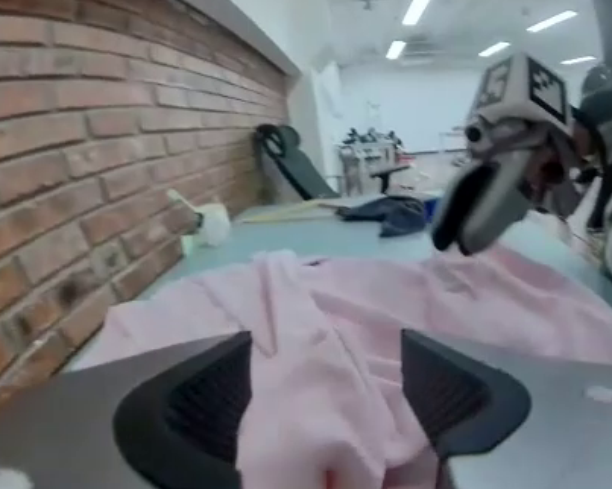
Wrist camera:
[request] ok so the spot at pixel [366, 340] and the spot at pixel [524, 128], which one is further away from the camera in this shot
Use a full sentence.
[reply] Of the spot at pixel [366, 340] and the spot at pixel [524, 128], the more distant from the viewpoint is the spot at pixel [366, 340].
[request] The spot at pixel [457, 93] vs the spot at pixel [395, 268], which is nearer the lens? Use a full sentence.
[reply] Between the spot at pixel [457, 93] and the spot at pixel [395, 268], the one closer to the camera is the spot at pixel [395, 268].
[request] Find the depth of the spot at pixel [158, 343]. I need it in centimetres. Use a full sentence.
[reply] The spot at pixel [158, 343] has a depth from the camera of 26.2 cm.
[request] What's the distance from my viewpoint to the spot at pixel [325, 312] (centimetres)? Use a full sentence.
[reply] From the viewpoint of this photo, the spot at pixel [325, 312] is 27.4 cm away.
[request] Check whether the distance from the camera to the spot at pixel [126, 87] exceeds 86 cm.
[reply] No.
[request] Find the real distance, not the image one, between the spot at pixel [395, 268] and the spot at pixel [325, 312]. I need it in centimetres. Use a full sentence.
[reply] Measured point to point, the spot at pixel [395, 268] and the spot at pixel [325, 312] are 11.8 cm apart.
